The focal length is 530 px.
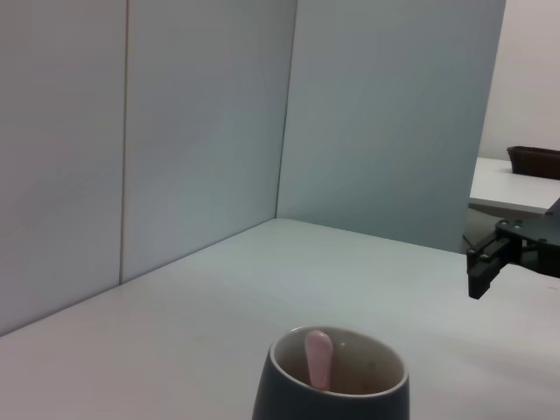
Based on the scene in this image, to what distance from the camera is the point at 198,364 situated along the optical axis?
460 mm

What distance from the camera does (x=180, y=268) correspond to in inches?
26.87

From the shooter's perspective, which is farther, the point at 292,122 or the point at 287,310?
the point at 292,122

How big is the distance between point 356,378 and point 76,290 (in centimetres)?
34.0

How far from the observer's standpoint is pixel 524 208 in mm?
1385

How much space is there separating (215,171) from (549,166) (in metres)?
1.53

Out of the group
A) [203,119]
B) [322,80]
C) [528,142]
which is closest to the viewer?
[203,119]

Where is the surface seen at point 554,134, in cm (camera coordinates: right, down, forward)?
(113.9, -31.8, 219.0)

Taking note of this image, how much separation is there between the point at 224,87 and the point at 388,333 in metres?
0.39

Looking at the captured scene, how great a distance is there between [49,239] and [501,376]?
0.43m

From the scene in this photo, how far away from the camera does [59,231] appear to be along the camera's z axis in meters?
0.52

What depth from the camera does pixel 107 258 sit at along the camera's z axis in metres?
0.59

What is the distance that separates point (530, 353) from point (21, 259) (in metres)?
0.49

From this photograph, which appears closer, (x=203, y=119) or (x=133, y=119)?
(x=133, y=119)

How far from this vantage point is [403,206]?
98.0 cm

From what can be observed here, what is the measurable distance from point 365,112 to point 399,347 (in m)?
0.52

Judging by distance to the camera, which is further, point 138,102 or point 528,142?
point 528,142

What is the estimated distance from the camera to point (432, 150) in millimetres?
957

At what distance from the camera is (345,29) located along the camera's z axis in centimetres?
89.3

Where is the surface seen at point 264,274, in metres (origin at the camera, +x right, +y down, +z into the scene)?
(-0.012, 0.080, 0.684)

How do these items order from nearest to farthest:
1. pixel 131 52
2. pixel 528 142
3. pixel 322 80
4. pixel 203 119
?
pixel 131 52 → pixel 203 119 → pixel 322 80 → pixel 528 142

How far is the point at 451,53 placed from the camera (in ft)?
3.00

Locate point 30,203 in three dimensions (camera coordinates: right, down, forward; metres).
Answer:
(-0.221, -0.008, 0.488)
